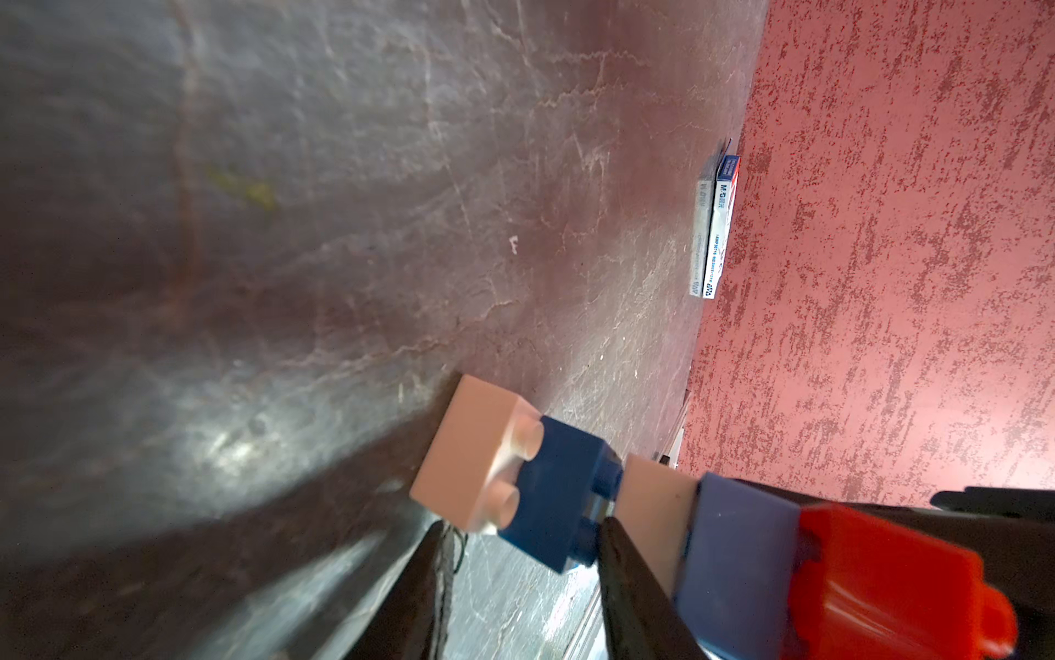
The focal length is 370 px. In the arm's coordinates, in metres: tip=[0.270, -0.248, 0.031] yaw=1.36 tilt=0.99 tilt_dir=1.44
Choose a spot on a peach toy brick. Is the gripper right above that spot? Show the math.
Peach toy brick: at (471, 457)
Spot straight below the gripper: (524, 538)
Gap right in the image ~ -0.005 m
Gap up in the image ~ 0.022 m
Image right, in the arm's axes = (cos(yaw), sin(yaw)) = (cos(1.36), sin(1.36)) = (0.209, 0.978)
Image up, in the arm's axes = (-sin(yaw), cos(yaw)) = (-0.978, 0.209)
Move = gap right * image right + gap up * image up = -0.005 * (0.209, 0.978) + 0.022 * (-0.978, 0.209) = (-0.023, 0.000) m
Goal = tip + move = (0.270, -0.248) + (-0.023, 0.000) = (0.247, -0.248) m
Length of the move = sqrt((-0.023)**2 + 0.000**2) = 0.023 m
Lined up (within 0.02 m)? 0.023 >= 0.02, so no
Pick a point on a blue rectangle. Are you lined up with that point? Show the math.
Blue rectangle: at (737, 565)
Spot straight below the gripper: (524, 538)
Gap right in the image ~ 0.013 m
Gap up in the image ~ 0.009 m, after correcting for the viewing angle (in raw pixels, the point is below the landing spot)
Image right, in the arm's axes = (cos(yaw), sin(yaw)) = (cos(1.36), sin(1.36)) = (0.209, 0.978)
Image up, in the arm's axes = (-sin(yaw), cos(yaw)) = (-0.978, 0.209)
Move = gap right * image right + gap up * image up = 0.013 * (0.209, 0.978) + 0.009 * (-0.978, 0.209) = (-0.006, 0.015) m
Goal = tip + move = (0.270, -0.248) + (-0.006, 0.015) = (0.264, -0.233) m
Length of the move = sqrt((-0.006)**2 + 0.015**2) = 0.016 m
Lined up (within 0.02 m)? 0.016 < 0.02, so yes
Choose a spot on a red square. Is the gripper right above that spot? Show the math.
Red square: at (880, 584)
Spot straight below the gripper: (524, 538)
Gap right in the image ~ 0.009 m
Gap up in the image ~ 0.023 m, after correcting for the viewing angle (in raw pixels, the point is below the landing spot)
Image right, in the arm's axes = (cos(yaw), sin(yaw)) = (cos(1.36), sin(1.36)) = (0.209, 0.978)
Image up, in the arm's axes = (-sin(yaw), cos(yaw)) = (-0.978, 0.209)
Move = gap right * image right + gap up * image up = 0.009 * (0.209, 0.978) + 0.023 * (-0.978, 0.209) = (-0.021, 0.014) m
Goal = tip + move = (0.270, -0.248) + (-0.021, 0.014) = (0.249, -0.234) m
Length of the move = sqrt((-0.021)**2 + 0.014**2) = 0.025 m
Lined up (within 0.02 m)? 0.025 >= 0.02, so no
